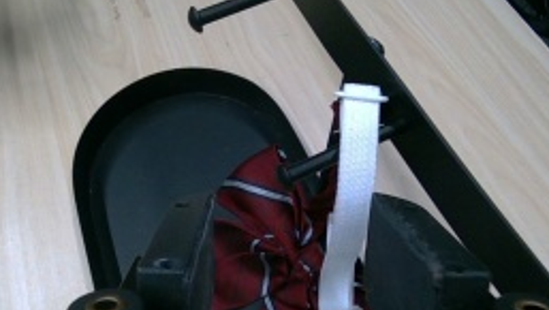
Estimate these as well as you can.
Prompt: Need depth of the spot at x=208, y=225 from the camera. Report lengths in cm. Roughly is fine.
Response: 9 cm

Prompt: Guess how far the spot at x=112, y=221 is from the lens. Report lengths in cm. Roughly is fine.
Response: 32 cm

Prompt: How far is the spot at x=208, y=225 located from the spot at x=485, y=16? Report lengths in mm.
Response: 429 mm

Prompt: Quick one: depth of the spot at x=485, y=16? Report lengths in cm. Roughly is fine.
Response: 44 cm

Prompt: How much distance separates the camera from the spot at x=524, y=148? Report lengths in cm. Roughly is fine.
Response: 37 cm

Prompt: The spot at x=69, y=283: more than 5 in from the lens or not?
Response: yes

